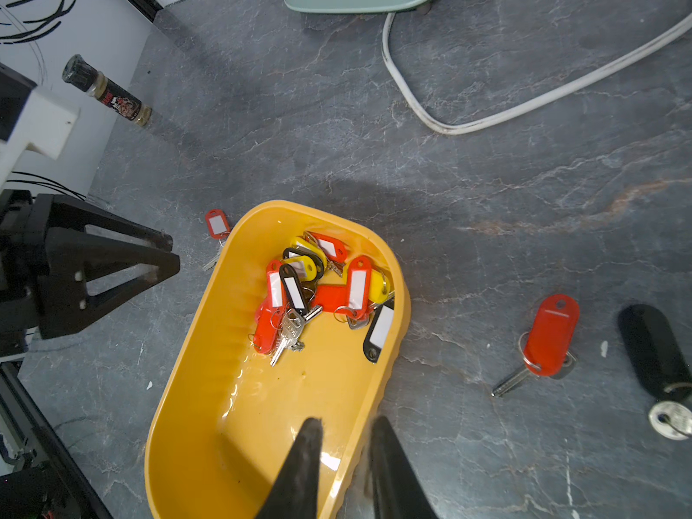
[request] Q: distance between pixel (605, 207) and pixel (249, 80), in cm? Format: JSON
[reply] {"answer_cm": 41.5}
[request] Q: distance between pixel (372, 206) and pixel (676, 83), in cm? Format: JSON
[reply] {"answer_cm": 21.3}
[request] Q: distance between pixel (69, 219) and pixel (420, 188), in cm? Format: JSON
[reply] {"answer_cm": 25.7}
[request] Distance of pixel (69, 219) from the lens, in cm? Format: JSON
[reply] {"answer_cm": 19.4}
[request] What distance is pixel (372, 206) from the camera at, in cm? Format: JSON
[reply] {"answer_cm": 26.7}
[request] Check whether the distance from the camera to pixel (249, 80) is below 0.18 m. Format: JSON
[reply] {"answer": false}
